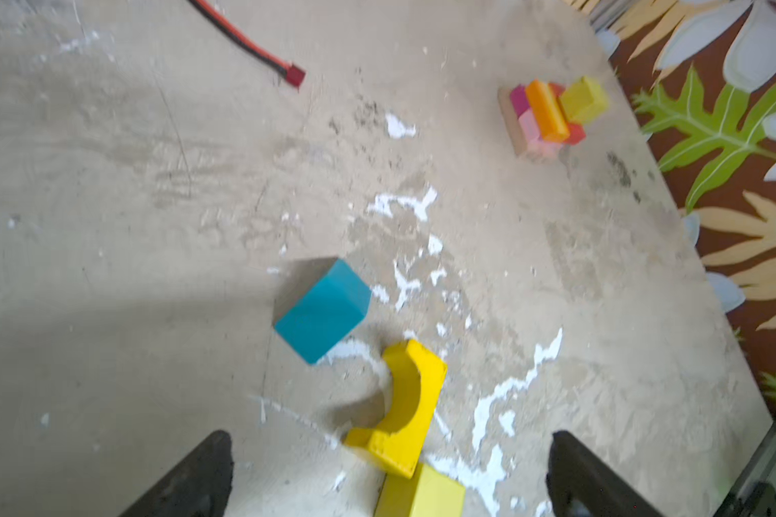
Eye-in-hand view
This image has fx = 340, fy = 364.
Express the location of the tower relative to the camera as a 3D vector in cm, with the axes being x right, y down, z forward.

(15.5, -13.0, 33.4)

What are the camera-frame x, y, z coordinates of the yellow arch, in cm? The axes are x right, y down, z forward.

(0.7, 7.6, 18.9)

